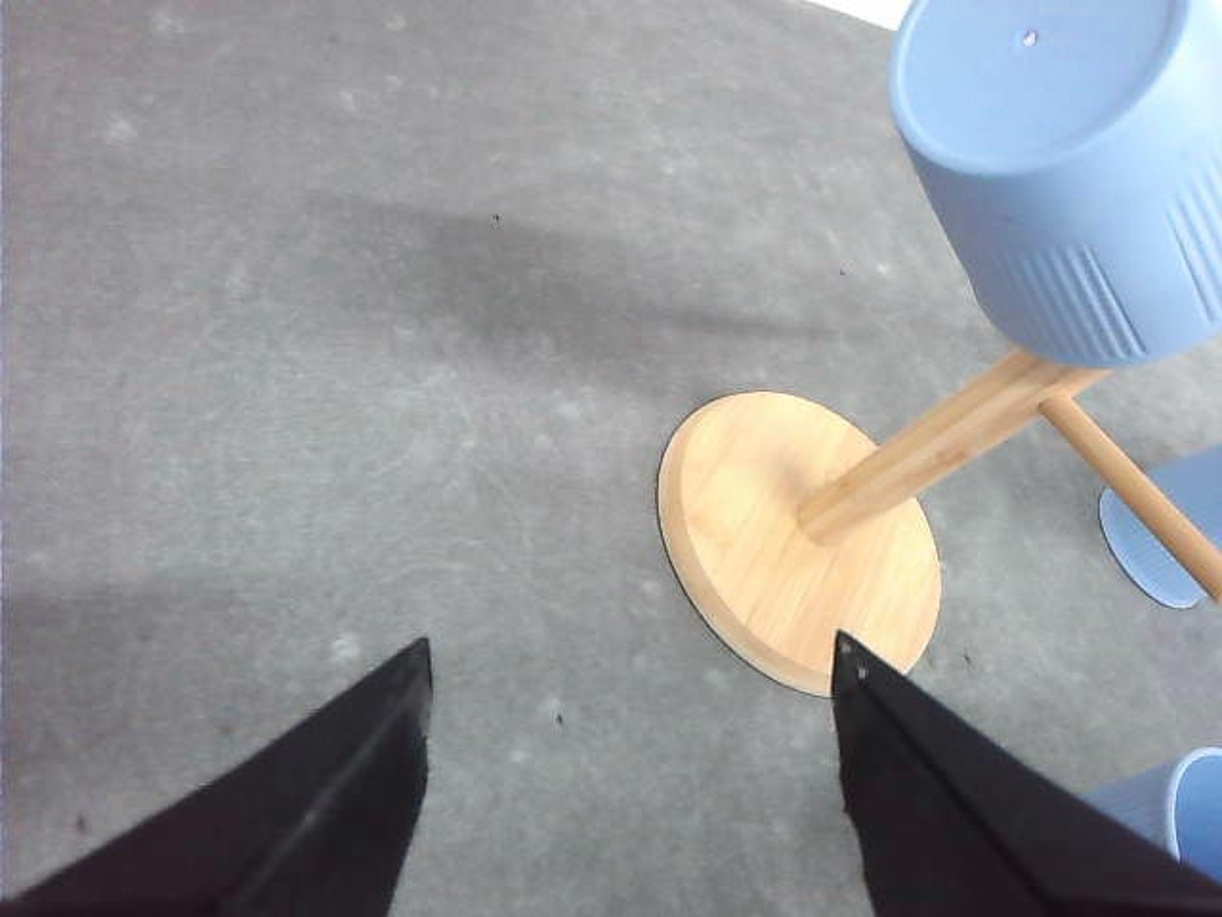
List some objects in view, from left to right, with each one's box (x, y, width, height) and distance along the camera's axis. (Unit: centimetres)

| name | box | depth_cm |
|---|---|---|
| blue cup | [890, 0, 332, 367] | 17.3 |
| blue cup | [1085, 747, 137, 134] | 30.5 |

